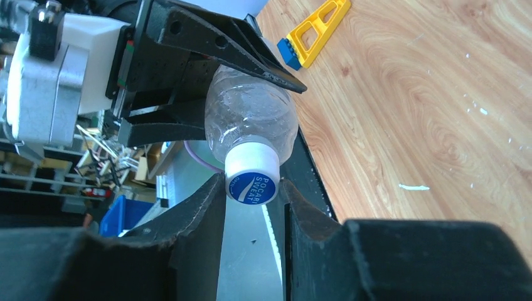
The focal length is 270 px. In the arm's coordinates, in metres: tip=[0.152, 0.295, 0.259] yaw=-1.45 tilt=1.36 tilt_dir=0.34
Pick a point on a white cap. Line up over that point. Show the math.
White cap: at (251, 159)
Spot straight below the gripper: (252, 181)
Gap right in the picture ≈ 0.010 m
Gap up in the picture ≈ 0.008 m
Picture right, in the arm's axes = (cos(yaw), sin(yaw)) = (cos(-1.45), sin(-1.45)) = (0.121, -0.993)
Picture up, in the arm's axes = (-sin(yaw), cos(yaw)) = (0.993, 0.121)
Move = gap right × picture right + gap up × picture up = 0.010 × (0.121, -0.993) + 0.008 × (0.993, 0.121) = (0.009, -0.009) m
Target = tip + move = (0.152, 0.295) + (0.009, -0.009) = (0.161, 0.286) m
Distance to move = √(0.009² + (-0.009)²) = 0.013 m
Already lined up (within 0.02 m)? 0.013 < 0.02, so yes
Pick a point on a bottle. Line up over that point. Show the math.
Bottle: at (250, 106)
Spot straight below the gripper: (252, 181)
Gap right in the picture ≈ -0.005 m
Gap up in the picture ≈ 0.051 m
Picture right, in the arm's axes = (cos(yaw), sin(yaw)) = (cos(-1.45), sin(-1.45)) = (0.121, -0.993)
Picture up, in the arm's axes = (-sin(yaw), cos(yaw)) = (0.993, 0.121)
Move = gap right × picture right + gap up × picture up = -0.005 × (0.121, -0.993) + 0.051 × (0.993, 0.121) = (0.050, 0.011) m
Target = tip + move = (0.152, 0.295) + (0.050, 0.011) = (0.202, 0.306) m
Distance to move = √(0.050² + 0.011²) = 0.051 m
Already lined up (within 0.02 m)? 0.051 ≥ 0.02, so no
